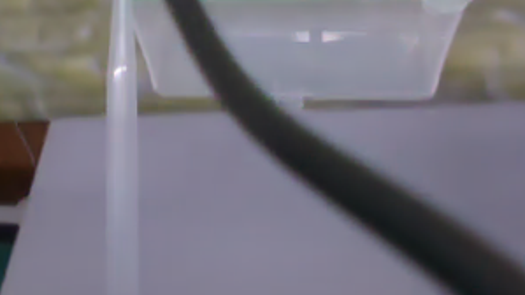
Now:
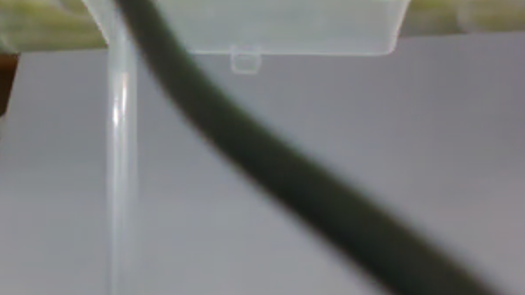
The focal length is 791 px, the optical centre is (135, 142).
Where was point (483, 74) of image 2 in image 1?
[507, 155]
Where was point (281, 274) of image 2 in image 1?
out of view
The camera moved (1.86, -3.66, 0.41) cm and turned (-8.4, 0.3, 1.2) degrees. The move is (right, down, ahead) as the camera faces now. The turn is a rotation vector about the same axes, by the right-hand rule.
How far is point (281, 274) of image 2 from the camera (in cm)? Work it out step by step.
In image 1: out of view, so can't triangulate
Estimated depth ≈ 60.6 cm
